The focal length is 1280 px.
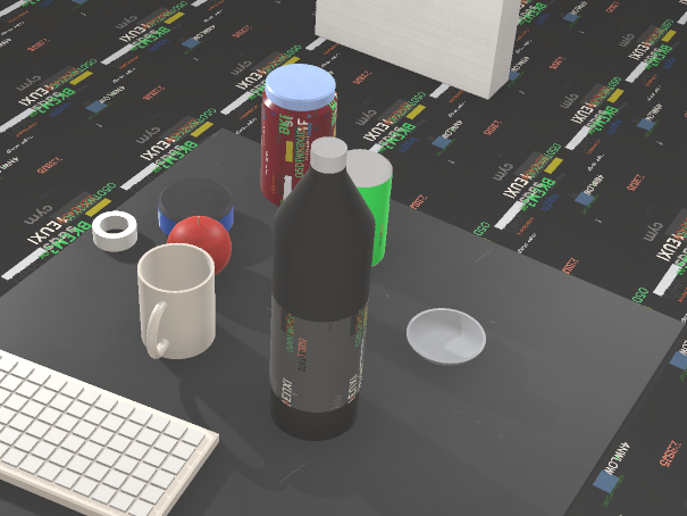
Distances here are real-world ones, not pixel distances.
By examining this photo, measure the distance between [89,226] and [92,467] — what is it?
159.3 centimetres

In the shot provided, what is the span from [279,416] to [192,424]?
0.083 meters

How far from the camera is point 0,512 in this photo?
1.137 metres

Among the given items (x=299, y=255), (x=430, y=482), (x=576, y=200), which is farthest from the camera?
(x=576, y=200)

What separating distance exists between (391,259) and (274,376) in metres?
0.284

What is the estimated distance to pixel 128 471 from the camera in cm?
115.9

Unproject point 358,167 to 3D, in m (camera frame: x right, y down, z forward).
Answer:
(0.016, -0.096, 1.356)

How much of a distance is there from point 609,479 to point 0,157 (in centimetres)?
151.3

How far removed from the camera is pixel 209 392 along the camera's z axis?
1262mm

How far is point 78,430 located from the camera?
1193 mm

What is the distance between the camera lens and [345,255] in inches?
42.42

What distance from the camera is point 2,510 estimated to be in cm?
113.8

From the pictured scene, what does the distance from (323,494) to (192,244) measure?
32.2 cm

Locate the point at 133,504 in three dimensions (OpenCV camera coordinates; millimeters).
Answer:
(-186, 218, 1134)

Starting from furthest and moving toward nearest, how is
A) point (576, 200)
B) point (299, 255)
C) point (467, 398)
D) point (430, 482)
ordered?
point (576, 200) → point (467, 398) → point (430, 482) → point (299, 255)

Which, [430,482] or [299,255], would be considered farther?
[430,482]

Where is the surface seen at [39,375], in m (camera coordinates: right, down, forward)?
(-0.296, 0.114, 1.243)

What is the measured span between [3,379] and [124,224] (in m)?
0.265

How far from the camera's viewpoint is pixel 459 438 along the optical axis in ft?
4.051

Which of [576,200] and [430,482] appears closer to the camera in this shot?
[430,482]

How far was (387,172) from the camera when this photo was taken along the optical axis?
1353 millimetres

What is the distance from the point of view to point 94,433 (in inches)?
46.88
